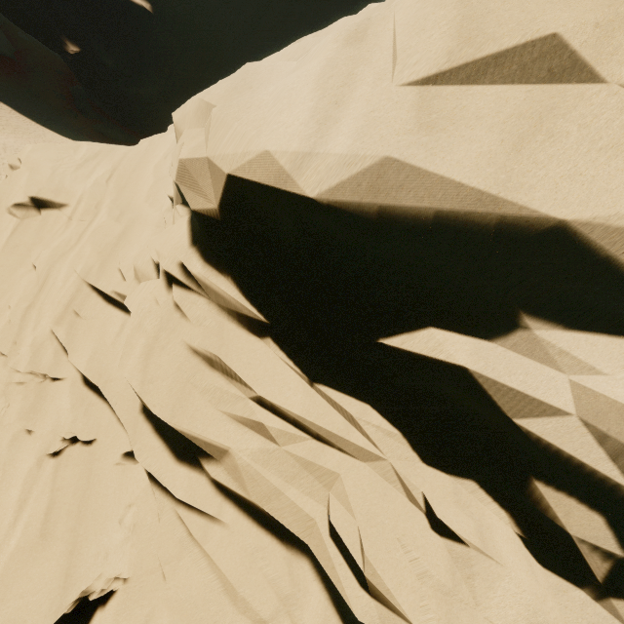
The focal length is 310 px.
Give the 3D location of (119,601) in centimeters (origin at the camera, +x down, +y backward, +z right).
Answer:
(611, -660, -407)

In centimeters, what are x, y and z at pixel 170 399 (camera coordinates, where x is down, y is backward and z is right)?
(157, -560, -255)

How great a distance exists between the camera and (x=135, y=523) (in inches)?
289

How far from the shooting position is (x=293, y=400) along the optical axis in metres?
4.86

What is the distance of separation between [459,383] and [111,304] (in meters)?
9.76

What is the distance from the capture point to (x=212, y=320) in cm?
564

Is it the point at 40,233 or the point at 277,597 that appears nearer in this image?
the point at 277,597

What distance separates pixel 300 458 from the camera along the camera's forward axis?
5023 mm

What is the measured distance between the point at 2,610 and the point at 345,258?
9037 millimetres

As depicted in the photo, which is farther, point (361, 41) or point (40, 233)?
point (40, 233)

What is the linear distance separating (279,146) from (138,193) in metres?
13.2

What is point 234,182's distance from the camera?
13.4 ft

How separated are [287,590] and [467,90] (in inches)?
306

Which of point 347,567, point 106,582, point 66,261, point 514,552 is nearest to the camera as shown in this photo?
point 514,552

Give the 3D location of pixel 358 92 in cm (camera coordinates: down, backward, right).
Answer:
(-231, -328, 49)

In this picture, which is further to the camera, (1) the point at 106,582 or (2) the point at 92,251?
(2) the point at 92,251

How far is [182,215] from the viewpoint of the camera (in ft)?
21.9

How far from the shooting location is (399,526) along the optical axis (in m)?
4.41

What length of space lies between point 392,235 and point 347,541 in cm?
431

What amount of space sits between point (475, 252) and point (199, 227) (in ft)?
15.3

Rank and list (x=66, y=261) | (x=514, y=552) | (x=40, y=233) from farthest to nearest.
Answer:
(x=40, y=233) > (x=66, y=261) > (x=514, y=552)

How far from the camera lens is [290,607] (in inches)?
220

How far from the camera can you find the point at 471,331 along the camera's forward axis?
346 cm
